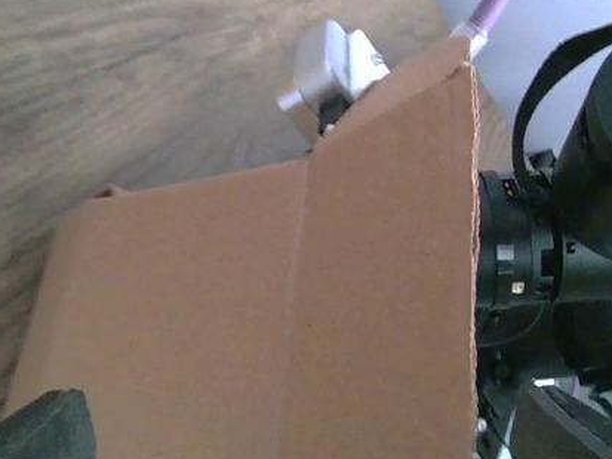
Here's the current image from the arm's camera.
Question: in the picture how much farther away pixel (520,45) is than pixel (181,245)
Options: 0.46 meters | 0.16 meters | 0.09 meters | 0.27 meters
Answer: 0.46 meters

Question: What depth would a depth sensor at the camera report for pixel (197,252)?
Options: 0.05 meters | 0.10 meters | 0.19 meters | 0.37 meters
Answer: 0.19 meters

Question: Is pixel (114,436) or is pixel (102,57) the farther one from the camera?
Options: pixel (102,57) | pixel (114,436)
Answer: pixel (102,57)

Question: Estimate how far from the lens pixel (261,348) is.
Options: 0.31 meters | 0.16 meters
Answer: 0.16 meters

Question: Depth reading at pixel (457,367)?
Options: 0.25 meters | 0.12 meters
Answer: 0.12 meters

